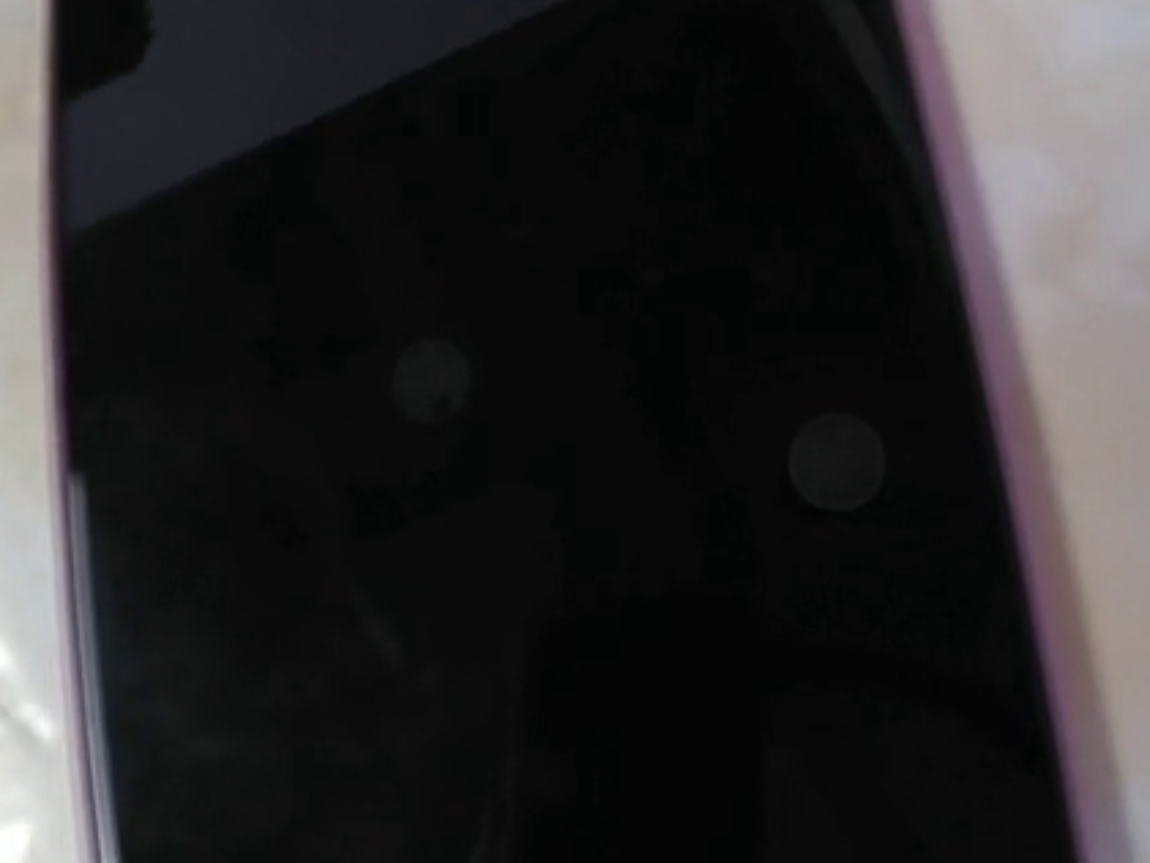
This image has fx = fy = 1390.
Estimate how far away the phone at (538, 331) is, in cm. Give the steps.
True size ≈ 7.7 cm
Edge pixels: (55, 366), (1001, 299)
Size in pixels = √((1001 − 55)² + (366 − 299)²) = 948 px
Depth = focal length × true size / size in pixels = 1390 × 7.7 / 948 = 11.3 cm
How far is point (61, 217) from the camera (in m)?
0.11
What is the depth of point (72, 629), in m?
0.10
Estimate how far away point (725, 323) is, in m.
0.11
